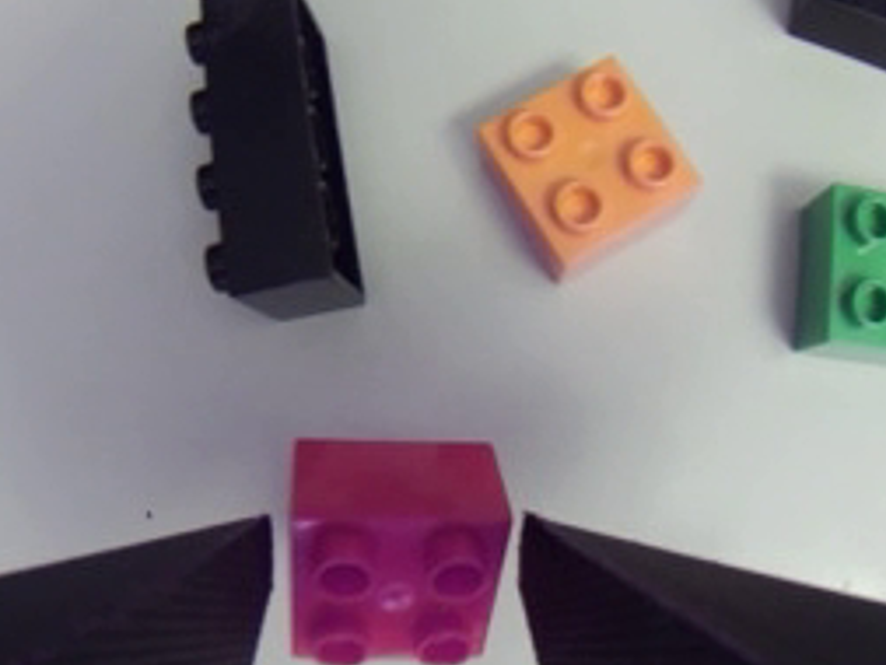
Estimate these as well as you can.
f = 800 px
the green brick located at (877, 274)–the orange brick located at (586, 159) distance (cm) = 6
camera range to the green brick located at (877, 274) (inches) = 5
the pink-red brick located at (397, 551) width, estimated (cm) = 4
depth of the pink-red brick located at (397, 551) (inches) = 5
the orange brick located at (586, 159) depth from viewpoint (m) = 0.14
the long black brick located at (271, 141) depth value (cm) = 14
